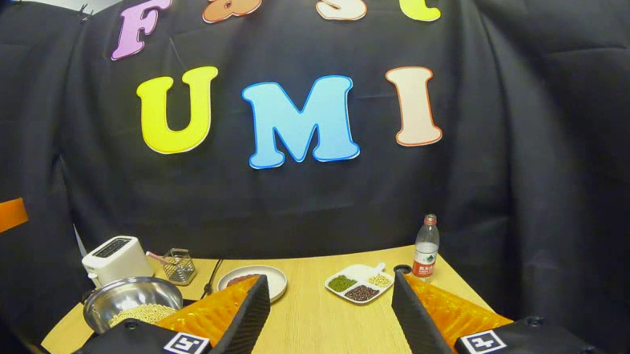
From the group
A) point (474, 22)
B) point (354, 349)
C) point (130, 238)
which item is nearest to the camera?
point (354, 349)

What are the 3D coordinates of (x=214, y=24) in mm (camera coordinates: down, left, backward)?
(-636, 384, -744)

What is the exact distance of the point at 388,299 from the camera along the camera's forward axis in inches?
22.46

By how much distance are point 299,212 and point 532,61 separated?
111.0 centimetres

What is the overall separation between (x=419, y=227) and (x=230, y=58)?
957 mm

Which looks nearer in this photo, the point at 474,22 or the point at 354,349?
the point at 354,349

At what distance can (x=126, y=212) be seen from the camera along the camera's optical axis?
2.658 feet

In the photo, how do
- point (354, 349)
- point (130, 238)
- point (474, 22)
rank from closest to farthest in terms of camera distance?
point (354, 349) < point (130, 238) < point (474, 22)

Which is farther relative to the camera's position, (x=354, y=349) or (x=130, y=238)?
(x=130, y=238)

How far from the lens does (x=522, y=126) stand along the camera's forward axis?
2.335 ft

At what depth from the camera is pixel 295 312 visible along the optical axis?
1.834 feet

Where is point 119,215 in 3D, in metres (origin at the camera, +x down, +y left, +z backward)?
(0.175, 0.784, -0.797)

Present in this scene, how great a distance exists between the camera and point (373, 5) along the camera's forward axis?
75.3 cm

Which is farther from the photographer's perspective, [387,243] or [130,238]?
[387,243]

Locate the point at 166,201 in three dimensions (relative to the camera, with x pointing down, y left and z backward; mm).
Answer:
(103, 545, -828)

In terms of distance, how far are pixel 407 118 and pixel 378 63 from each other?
0.238 meters

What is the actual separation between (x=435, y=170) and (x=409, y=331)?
2.746 feet

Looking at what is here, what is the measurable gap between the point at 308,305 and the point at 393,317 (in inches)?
8.45

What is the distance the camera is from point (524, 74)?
26.21 inches

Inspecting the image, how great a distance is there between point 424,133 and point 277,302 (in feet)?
2.480

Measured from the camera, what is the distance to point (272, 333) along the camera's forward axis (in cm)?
48.4

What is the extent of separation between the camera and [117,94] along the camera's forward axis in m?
0.712

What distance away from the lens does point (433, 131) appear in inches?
32.09
